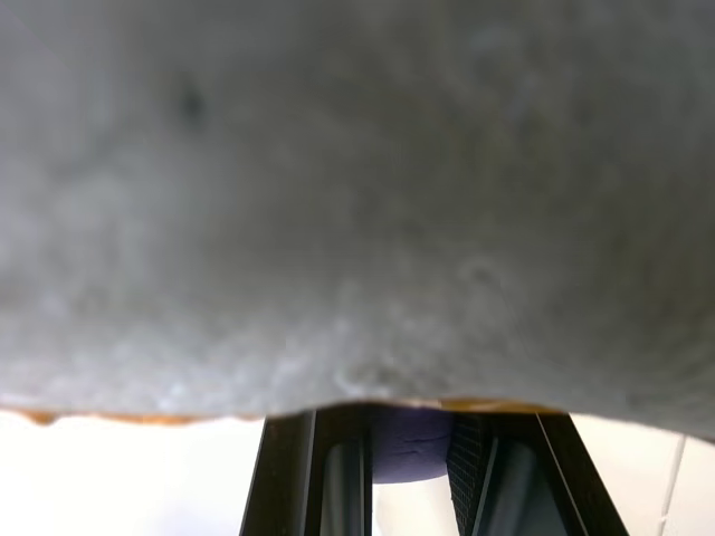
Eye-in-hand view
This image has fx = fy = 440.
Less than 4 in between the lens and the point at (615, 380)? Yes
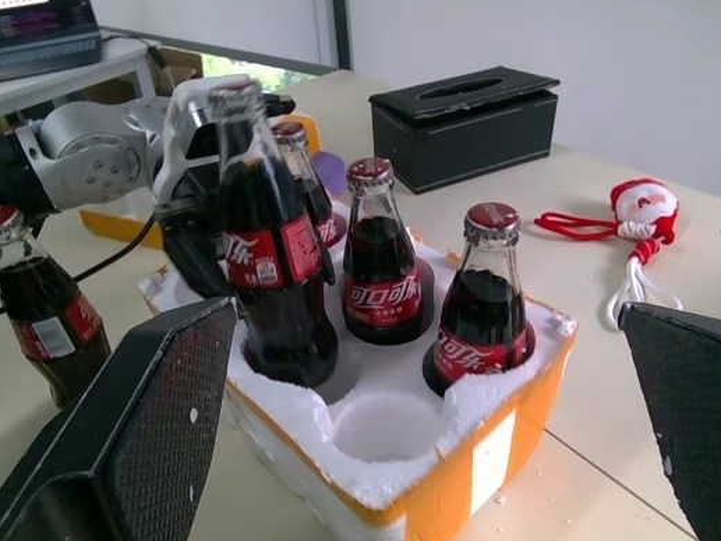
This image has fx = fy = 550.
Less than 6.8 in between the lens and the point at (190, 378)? Yes
